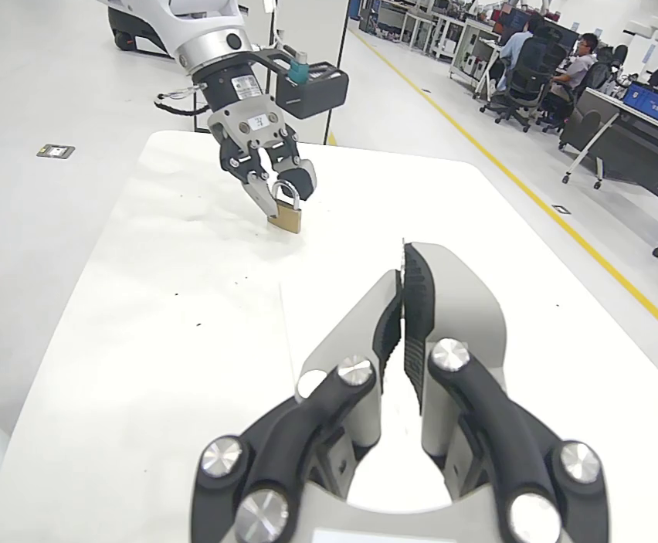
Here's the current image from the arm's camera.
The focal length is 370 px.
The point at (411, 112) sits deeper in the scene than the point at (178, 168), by 2979 mm.
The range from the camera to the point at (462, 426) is 76 mm.
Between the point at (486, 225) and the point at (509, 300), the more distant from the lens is the point at (486, 225).
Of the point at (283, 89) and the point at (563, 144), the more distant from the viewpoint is the point at (563, 144).
